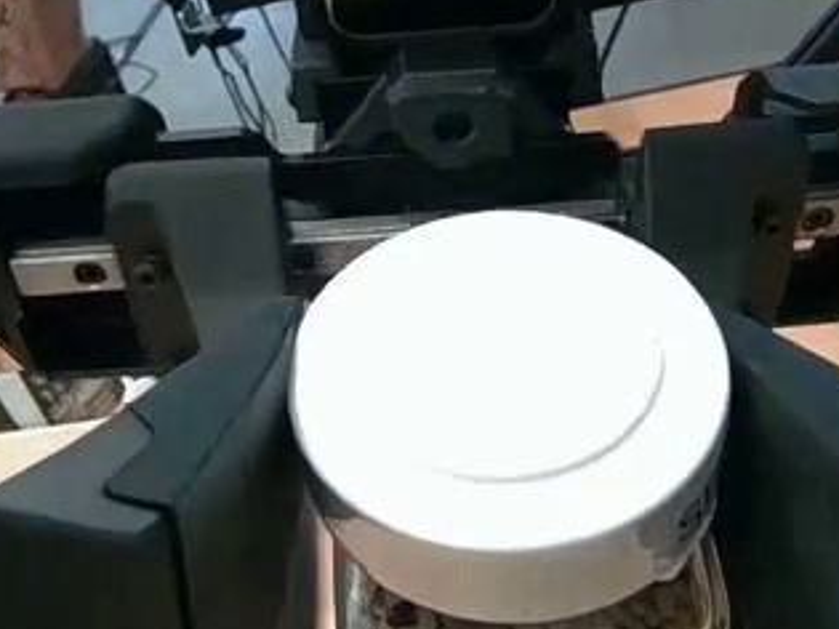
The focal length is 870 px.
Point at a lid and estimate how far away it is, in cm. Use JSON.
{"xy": [507, 374], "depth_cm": 8.4}
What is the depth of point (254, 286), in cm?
13.9
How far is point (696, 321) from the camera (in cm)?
8.7
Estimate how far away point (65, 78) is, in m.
2.413
